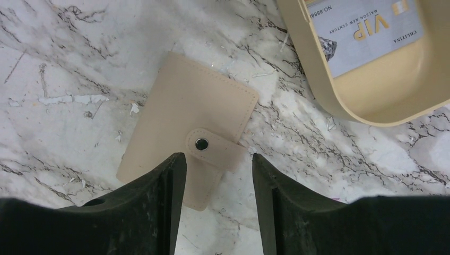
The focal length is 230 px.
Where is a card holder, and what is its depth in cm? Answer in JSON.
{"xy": [200, 104], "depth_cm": 17.6}
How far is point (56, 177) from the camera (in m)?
0.189
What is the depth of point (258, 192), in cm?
11.9
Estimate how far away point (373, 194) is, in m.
0.199
